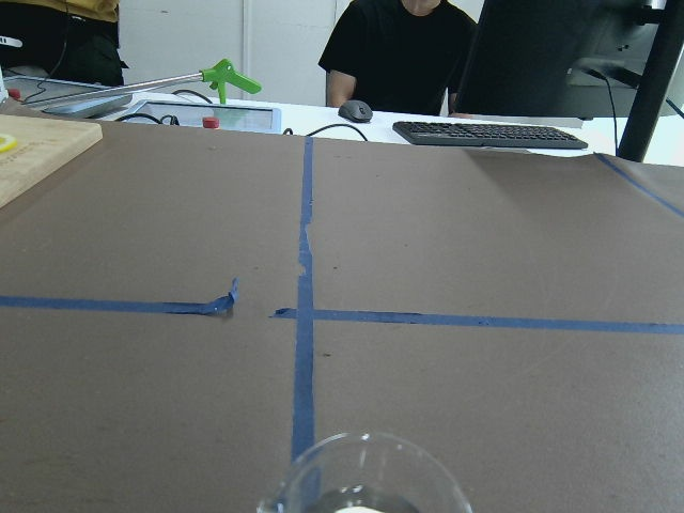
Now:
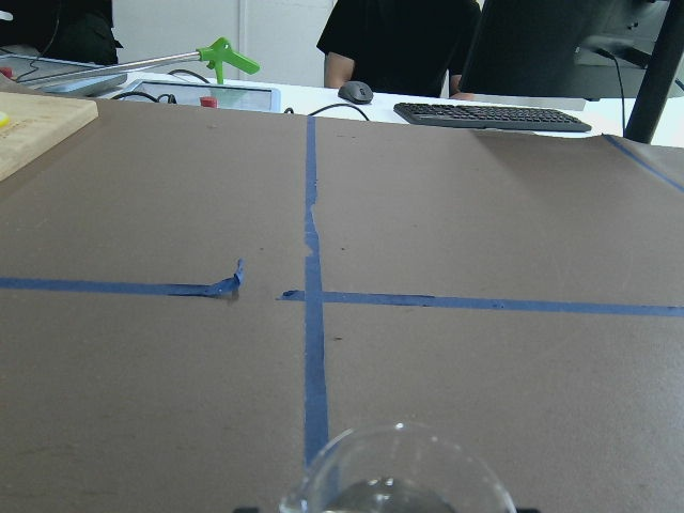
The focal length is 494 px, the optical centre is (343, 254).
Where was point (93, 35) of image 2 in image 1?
[100, 57]
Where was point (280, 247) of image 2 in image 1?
[274, 266]
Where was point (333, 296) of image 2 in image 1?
[324, 314]
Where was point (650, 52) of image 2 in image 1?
[641, 73]
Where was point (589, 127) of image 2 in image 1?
[585, 144]
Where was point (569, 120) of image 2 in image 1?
[565, 137]
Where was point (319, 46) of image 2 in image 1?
[320, 64]
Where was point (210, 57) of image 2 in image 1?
[212, 78]
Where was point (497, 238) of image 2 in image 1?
[485, 257]
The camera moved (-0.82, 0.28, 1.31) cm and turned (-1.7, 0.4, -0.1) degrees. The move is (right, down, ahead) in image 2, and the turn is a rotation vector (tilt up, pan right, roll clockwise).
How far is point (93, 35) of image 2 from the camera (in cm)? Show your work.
Same point in image 1: (100, 57)
Lens distortion: small
Corrected for the turn = (100, 57) rotated by (1.7, -0.4, 0.1) degrees = (93, 39)
Disparity in y = 39 − 35 = 4 px, too small to triangulate
Depth by eye ≈ 133.2 cm
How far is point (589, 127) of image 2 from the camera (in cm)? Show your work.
Same point in image 1: (585, 144)
Lens distortion: small
Corrected for the turn = (585, 144) rotated by (1.7, -0.4, 0.1) degrees = (583, 129)
Disparity in x = 583 − 589 = -6 px, too small to triangulate
Depth by eye ≈ 116.5 cm
